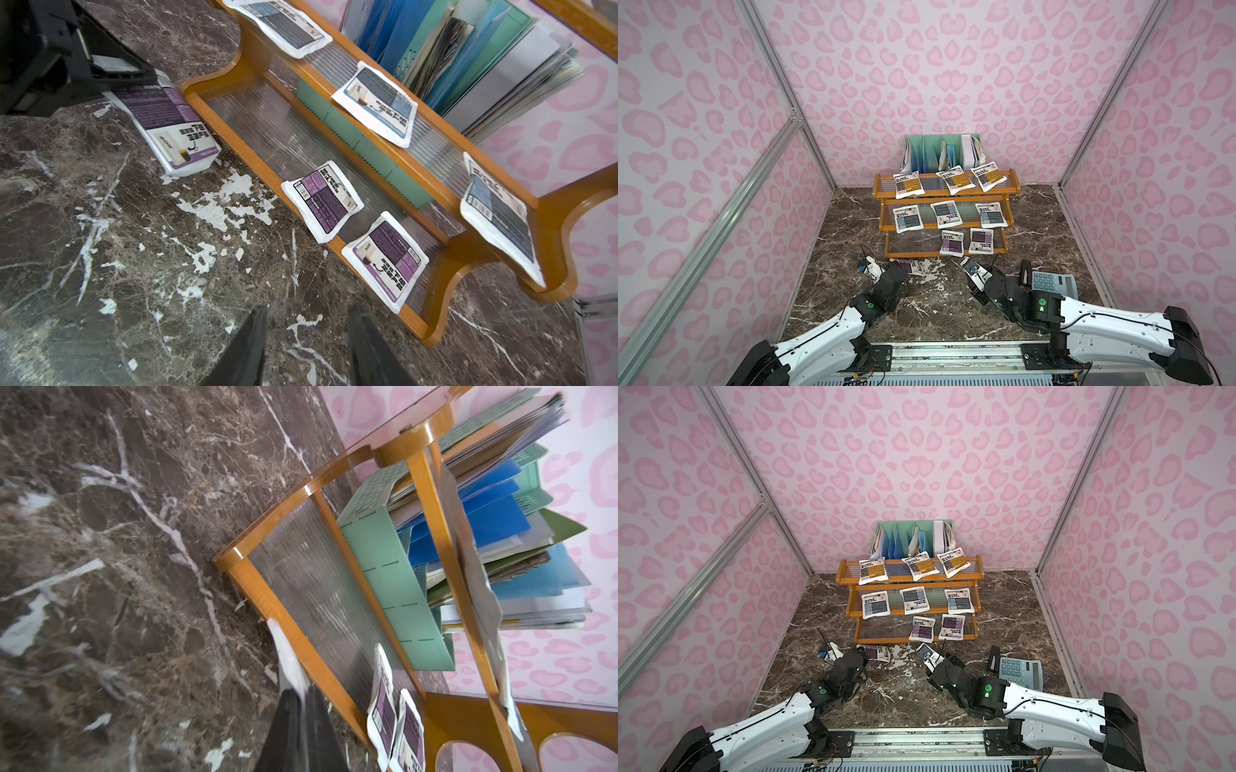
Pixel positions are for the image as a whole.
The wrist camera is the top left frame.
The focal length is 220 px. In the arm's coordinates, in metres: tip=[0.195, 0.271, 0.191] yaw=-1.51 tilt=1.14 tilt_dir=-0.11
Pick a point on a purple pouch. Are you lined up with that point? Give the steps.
Purple pouch: pixel (171, 126)
Going straight down, the gripper lands at: (250, 346)
Error right in the image ≈ -0.121 m
Error up in the image ≈ 0.165 m
Image right, in the arm's axes = (cos(yaw), sin(yaw)) = (cos(-1.51), sin(-1.51)) = (0.061, -0.998)
Image up, in the arm's axes = (-sin(yaw), cos(yaw)) = (0.998, 0.061)
Move = error right × image right + error up × image up = -0.121 × (0.061, -0.998) + 0.165 × (0.998, 0.061) = (0.157, 0.131) m
New position = tip + move = (0.195, 0.271) + (0.157, 0.131) = (0.352, 0.402) m
Length of the move = √(0.157² + 0.131²) = 0.204 m
Lined up (within 0.02 m)? 0.204 ≥ 0.02, so no
